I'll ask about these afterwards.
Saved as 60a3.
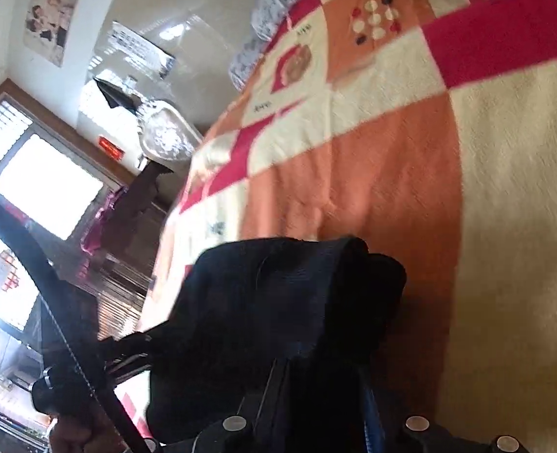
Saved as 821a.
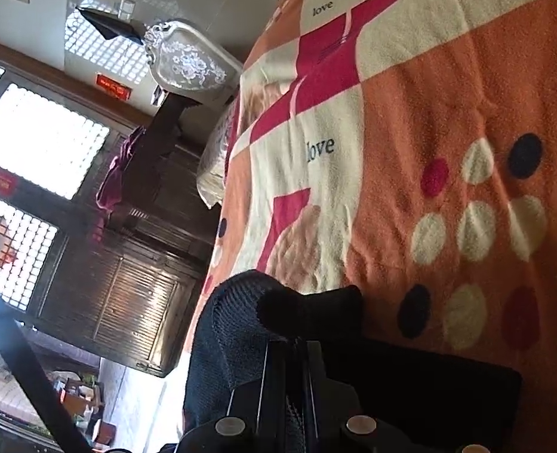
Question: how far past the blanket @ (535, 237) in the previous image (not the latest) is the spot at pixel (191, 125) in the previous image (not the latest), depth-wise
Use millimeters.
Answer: 1493

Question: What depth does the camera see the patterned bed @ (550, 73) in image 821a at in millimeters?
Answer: 179

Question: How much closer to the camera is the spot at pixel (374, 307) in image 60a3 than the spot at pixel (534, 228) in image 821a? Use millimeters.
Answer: 46

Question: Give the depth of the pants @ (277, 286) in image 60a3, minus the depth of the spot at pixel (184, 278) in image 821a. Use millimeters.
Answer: -2517

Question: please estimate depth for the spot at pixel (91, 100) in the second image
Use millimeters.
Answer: 2434

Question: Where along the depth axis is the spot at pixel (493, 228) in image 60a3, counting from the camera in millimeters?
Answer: 125

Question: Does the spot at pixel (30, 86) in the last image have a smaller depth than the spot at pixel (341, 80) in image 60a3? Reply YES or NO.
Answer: NO

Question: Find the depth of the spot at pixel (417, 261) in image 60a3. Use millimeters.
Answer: 151

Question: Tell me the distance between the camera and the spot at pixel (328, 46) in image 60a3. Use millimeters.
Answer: 612

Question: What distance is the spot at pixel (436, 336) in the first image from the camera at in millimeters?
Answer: 115

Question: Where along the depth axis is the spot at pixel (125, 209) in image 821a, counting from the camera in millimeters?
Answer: 1766

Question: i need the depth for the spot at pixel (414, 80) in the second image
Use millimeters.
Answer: 294

